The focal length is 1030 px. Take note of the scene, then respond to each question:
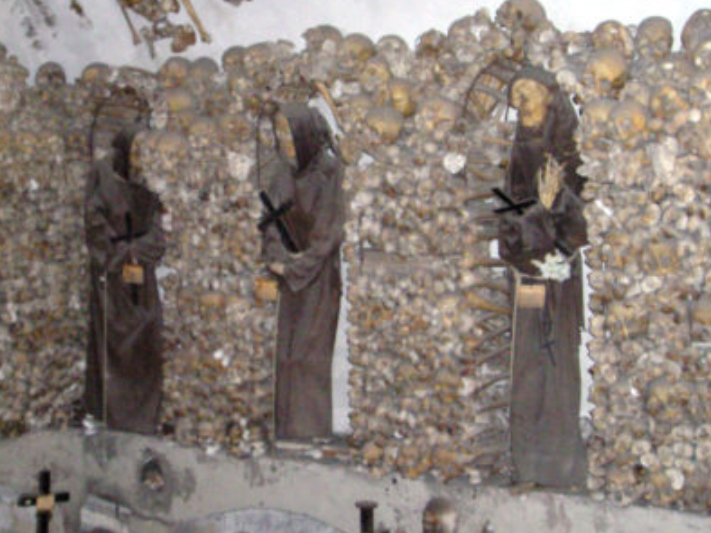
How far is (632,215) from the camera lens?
16.4 ft

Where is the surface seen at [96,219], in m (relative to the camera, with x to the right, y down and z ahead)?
(-1.81, -0.33, 7.08)

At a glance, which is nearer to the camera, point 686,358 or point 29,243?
point 686,358

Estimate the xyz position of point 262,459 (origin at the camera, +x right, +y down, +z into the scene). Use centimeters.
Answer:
(-57, 118, 630)

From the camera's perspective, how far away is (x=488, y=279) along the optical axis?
562cm

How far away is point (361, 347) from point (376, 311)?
0.77 feet

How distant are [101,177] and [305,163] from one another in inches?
65.1

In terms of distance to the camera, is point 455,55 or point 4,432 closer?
point 455,55

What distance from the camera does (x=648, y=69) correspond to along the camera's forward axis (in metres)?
5.03

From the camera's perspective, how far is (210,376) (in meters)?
6.58

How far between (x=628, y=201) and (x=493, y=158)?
2.93 ft

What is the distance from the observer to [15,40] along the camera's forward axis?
24.0 feet

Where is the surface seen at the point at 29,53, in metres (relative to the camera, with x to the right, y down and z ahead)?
(-2.41, -1.58, 7.43)

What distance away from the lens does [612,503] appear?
16.8 feet

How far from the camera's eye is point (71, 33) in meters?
7.44

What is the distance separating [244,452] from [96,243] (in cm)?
187

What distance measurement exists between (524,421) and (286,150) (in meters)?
2.19

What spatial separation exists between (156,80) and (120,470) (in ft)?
8.91

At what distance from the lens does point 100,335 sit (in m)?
7.22

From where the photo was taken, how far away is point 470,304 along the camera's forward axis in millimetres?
5578

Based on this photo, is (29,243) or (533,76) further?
(29,243)
